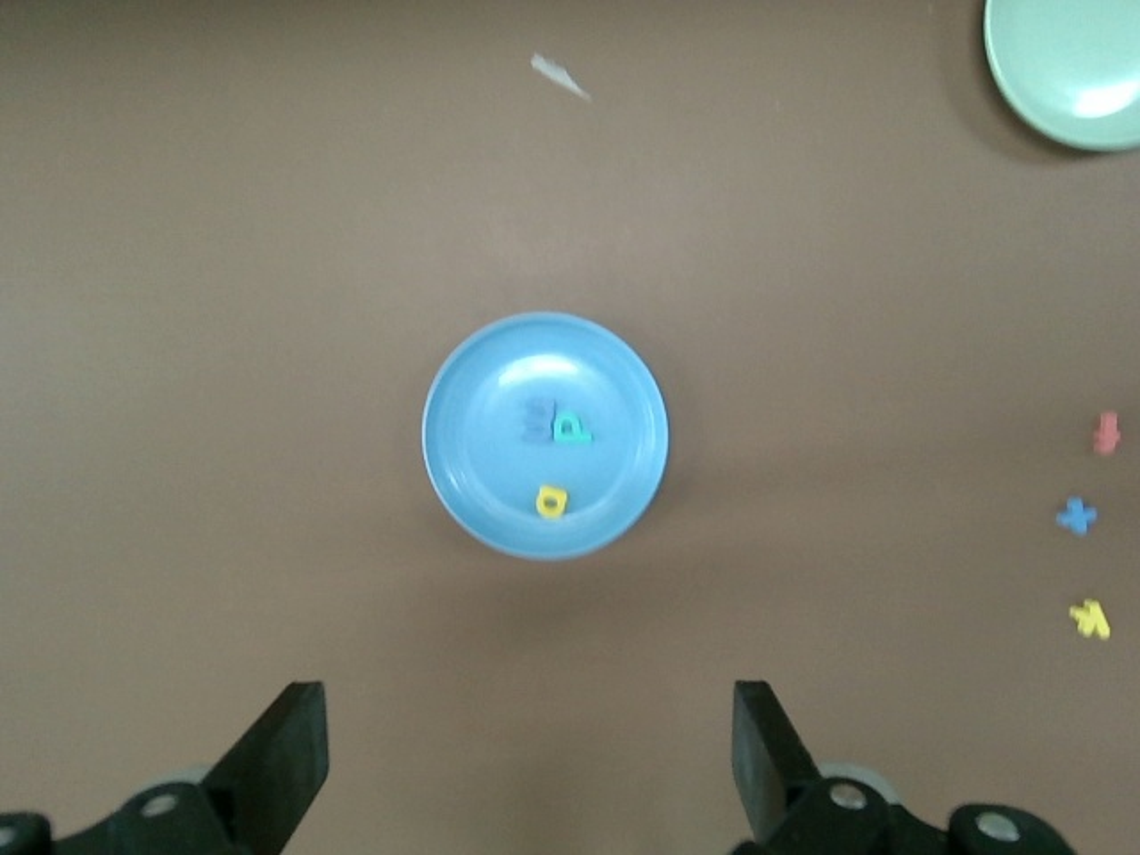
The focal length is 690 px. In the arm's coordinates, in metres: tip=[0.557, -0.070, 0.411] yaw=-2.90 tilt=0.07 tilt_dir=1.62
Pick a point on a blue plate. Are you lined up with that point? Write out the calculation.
Blue plate: at (544, 410)
Spot straight below the gripper: (569, 433)
Gap right in the image ≈ -0.021 m
Gap up in the image ≈ 0.020 m
Image right, in the arm's axes = (cos(yaw), sin(yaw)) = (cos(-2.90), sin(-2.90)) = (-0.971, -0.239)
Image up, in the arm's axes = (-sin(yaw), cos(yaw)) = (0.239, -0.971)
Move = gap right * image right + gap up * image up = -0.021 * (-0.971, -0.239) + 0.020 * (0.239, -0.971) = (0.025, -0.014) m
Goal = tip + move = (0.557, -0.070) + (0.025, -0.014) = (0.582, -0.084) m
Length of the move = sqrt(0.025^2 + (-0.014)^2) = 0.029 m
Lined up (within 0.02 m)? 0.029 >= 0.02, so no
